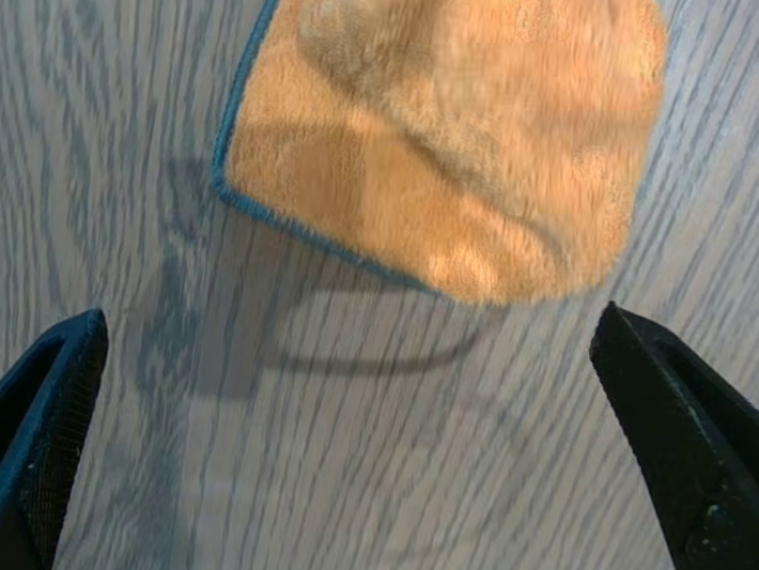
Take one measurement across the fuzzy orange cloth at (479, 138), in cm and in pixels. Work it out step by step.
True size ≈ 13.0 cm
Opposite edges: (221, 138), (648, 138)
Apparent size = 648 − 221 = 427 px
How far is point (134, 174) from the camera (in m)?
0.235
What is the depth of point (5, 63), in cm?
22.1
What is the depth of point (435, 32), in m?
0.173
